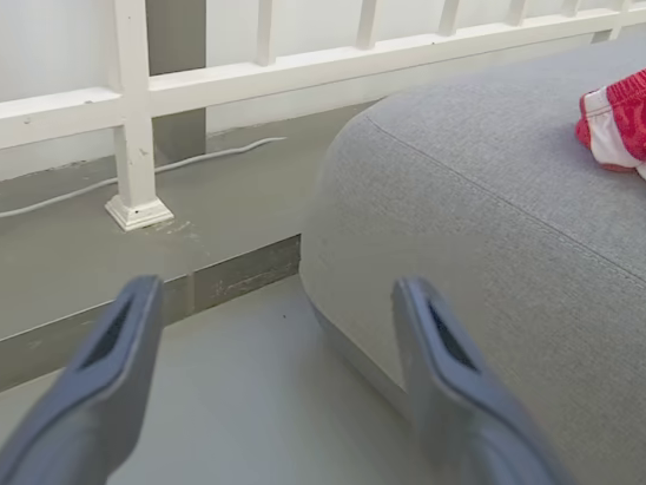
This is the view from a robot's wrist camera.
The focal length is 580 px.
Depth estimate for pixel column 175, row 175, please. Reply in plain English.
Depth: 88.6 cm.
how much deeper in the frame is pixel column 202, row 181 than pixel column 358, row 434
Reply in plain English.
The gap is 24.9 cm.
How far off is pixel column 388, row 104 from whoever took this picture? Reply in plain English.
Depth: 56.0 cm.
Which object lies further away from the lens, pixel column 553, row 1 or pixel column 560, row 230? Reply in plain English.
Pixel column 553, row 1 is the farther one.
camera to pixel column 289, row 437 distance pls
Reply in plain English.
Maybe 61.7 cm.
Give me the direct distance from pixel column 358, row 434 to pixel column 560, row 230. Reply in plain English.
Somewhere around 32.9 cm.
